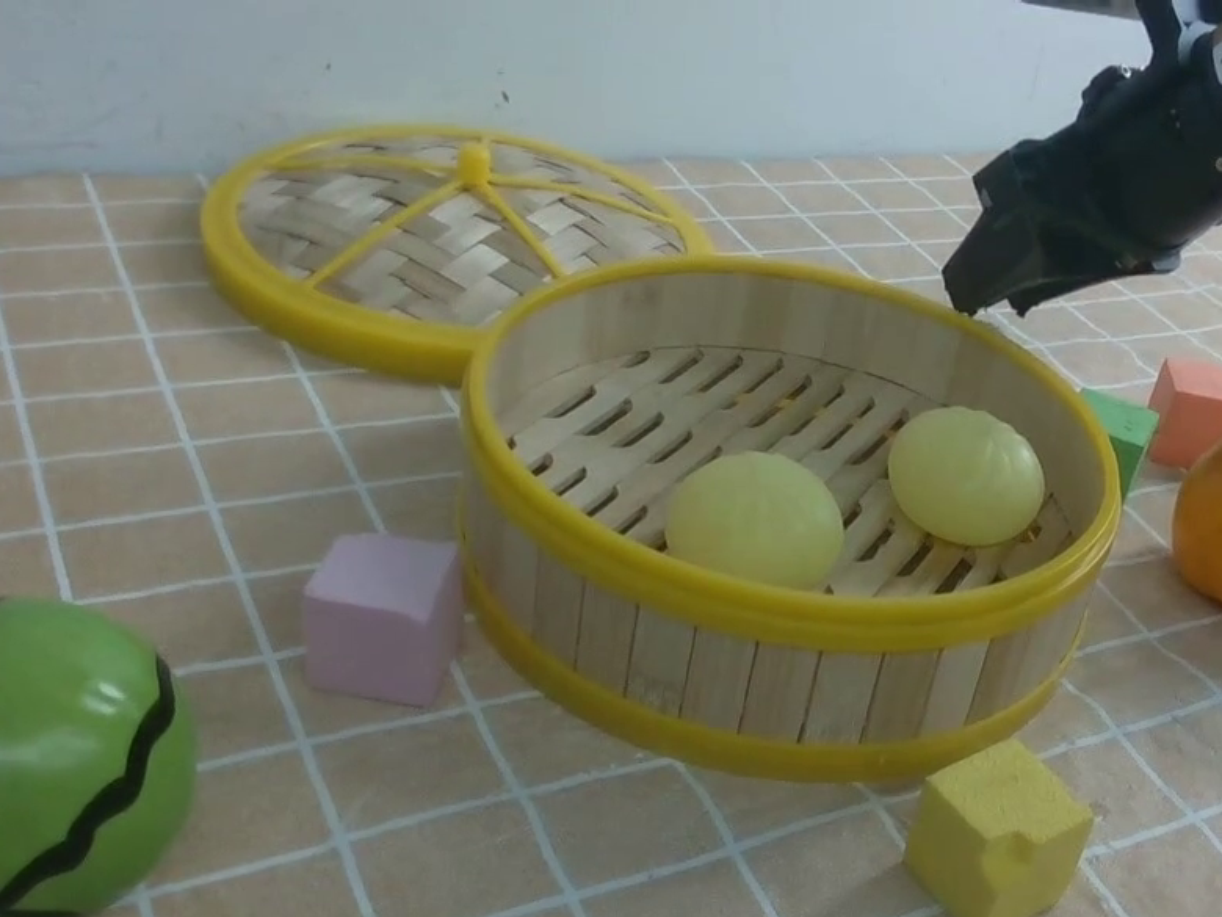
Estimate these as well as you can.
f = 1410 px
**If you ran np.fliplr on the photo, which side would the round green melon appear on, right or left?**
right

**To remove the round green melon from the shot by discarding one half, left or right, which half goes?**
left

